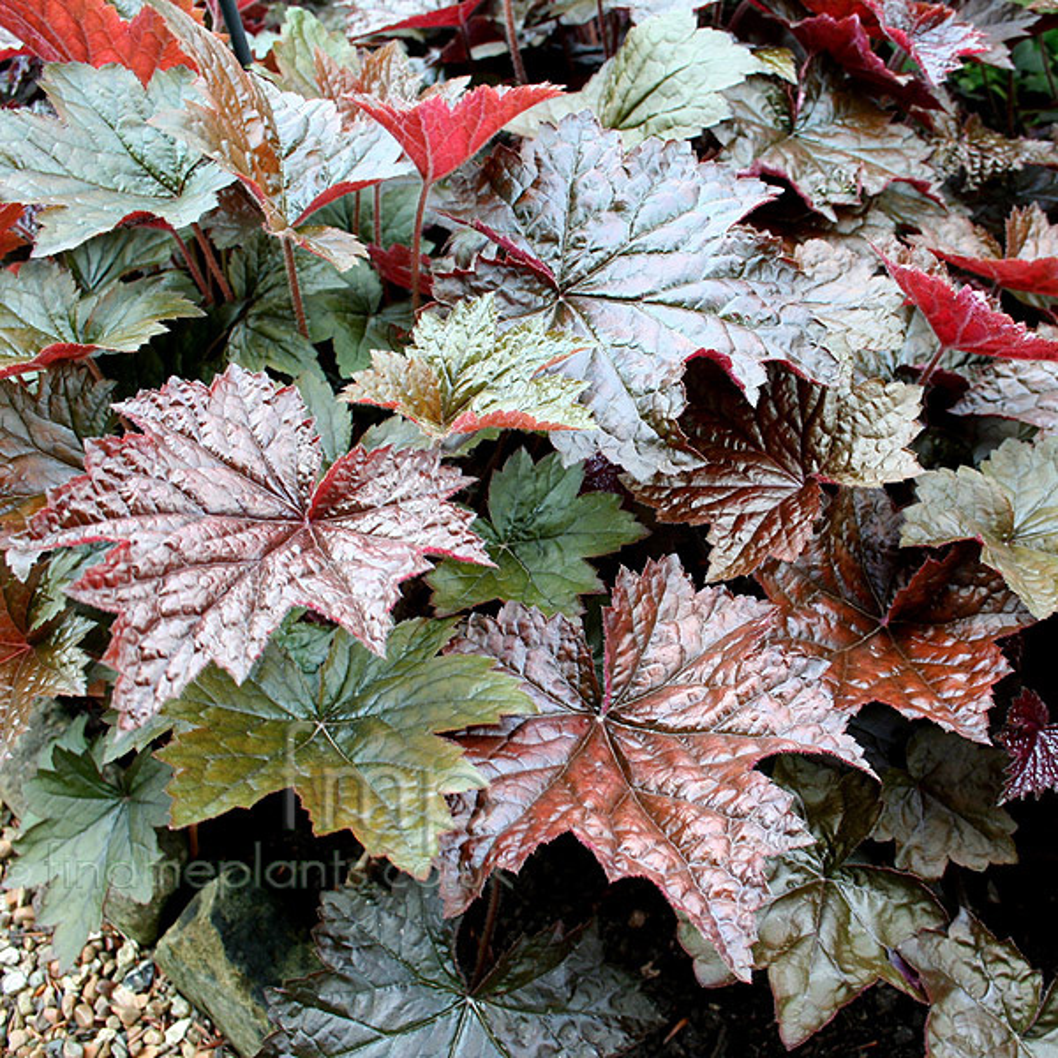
- line length the grey stone located at (235, 956) to the red leaf located at (240, 531): 18 cm
- true distance the plant stem located at (418, 245) to the green leaf located at (344, 737): 17 cm
- camera depth of the grey stone located at (235, 956): 48 cm
- more distant: the plant stem located at (418, 245) or the green leaf located at (344, 737): the plant stem
